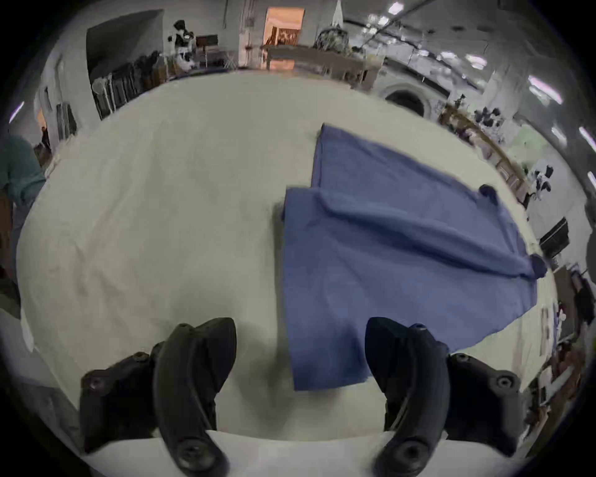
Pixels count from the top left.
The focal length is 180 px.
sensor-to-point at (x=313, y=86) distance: 0.45 m
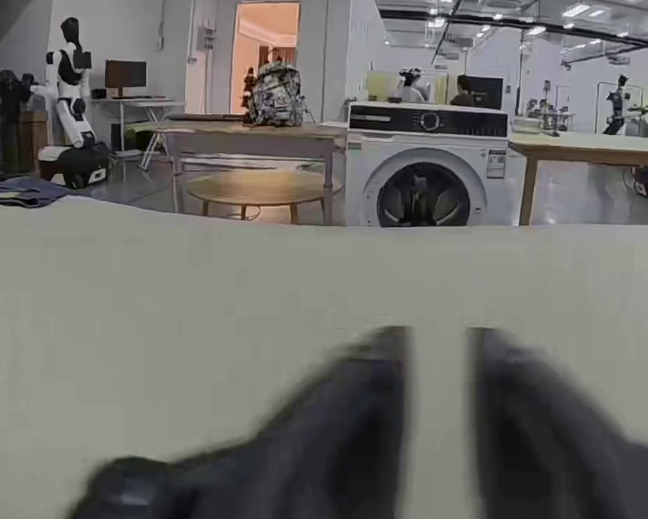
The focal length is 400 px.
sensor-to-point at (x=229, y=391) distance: 0.45 m
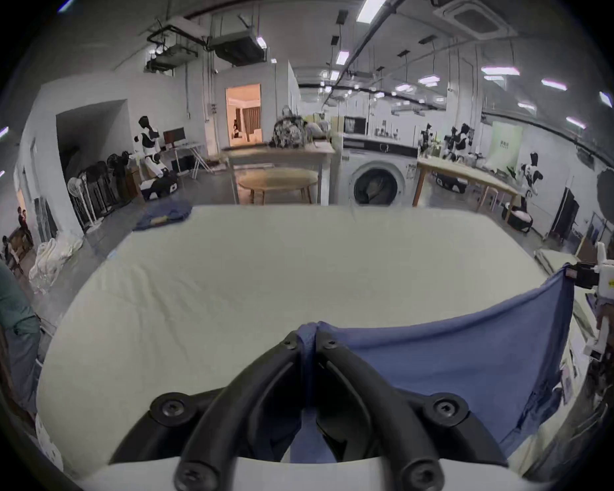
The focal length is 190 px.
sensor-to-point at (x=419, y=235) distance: 0.65 m
